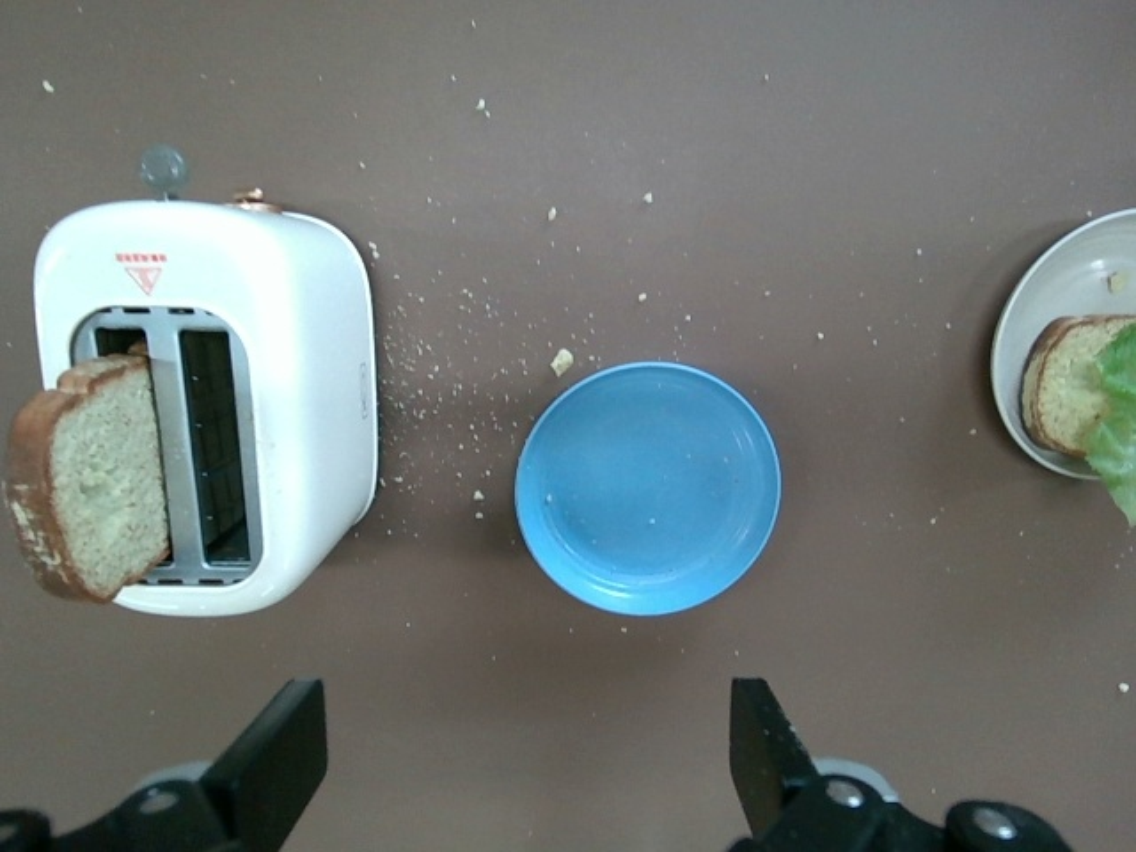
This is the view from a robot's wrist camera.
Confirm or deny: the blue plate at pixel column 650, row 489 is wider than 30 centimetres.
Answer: No.
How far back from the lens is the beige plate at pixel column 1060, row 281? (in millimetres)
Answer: That's 493 millimetres.
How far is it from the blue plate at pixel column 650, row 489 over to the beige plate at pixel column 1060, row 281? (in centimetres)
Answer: approx 33.3 centimetres
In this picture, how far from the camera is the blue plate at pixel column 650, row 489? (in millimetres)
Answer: I'd say 527 millimetres.
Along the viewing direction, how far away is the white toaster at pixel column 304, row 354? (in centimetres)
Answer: The camera is 36.4 centimetres from the white toaster at pixel column 304, row 354.
